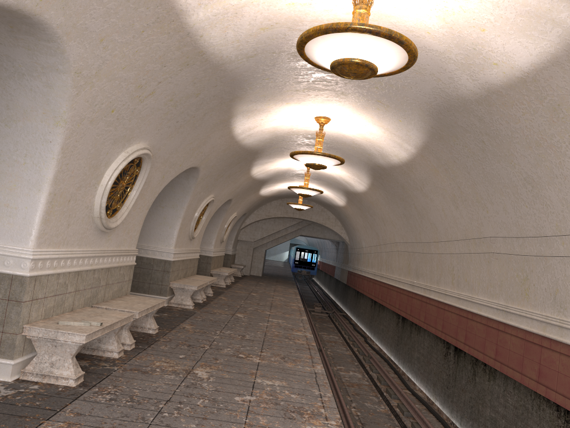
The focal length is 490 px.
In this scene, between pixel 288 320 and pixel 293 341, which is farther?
pixel 288 320

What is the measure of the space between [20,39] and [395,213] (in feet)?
33.5

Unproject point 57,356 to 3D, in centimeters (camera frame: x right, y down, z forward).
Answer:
(-219, 137, 473)

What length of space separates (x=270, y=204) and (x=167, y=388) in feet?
60.5

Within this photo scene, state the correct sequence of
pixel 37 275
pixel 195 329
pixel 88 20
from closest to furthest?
1. pixel 88 20
2. pixel 37 275
3. pixel 195 329

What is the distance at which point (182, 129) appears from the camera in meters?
7.03

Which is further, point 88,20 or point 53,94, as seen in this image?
point 53,94

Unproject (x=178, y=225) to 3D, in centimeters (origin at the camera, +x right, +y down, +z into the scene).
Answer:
(-229, 25, 1066)

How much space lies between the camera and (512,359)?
6618 millimetres

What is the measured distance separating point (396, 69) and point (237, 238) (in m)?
20.3

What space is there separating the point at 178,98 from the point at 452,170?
4.36 m

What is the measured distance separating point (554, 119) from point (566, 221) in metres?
1.24

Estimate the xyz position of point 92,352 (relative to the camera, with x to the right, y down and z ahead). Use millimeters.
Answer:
(-2290, 1647, 5878)

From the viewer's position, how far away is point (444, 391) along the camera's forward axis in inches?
363

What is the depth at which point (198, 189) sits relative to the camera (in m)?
10.6

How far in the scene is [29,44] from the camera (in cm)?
371

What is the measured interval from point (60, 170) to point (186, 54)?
5.63 ft

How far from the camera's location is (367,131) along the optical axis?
9.03m

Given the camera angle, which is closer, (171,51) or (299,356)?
(171,51)

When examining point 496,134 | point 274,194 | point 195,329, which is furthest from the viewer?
point 274,194

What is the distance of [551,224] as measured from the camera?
570 centimetres

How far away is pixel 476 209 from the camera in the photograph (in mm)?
7649

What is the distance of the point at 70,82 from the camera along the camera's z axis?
4.09 metres
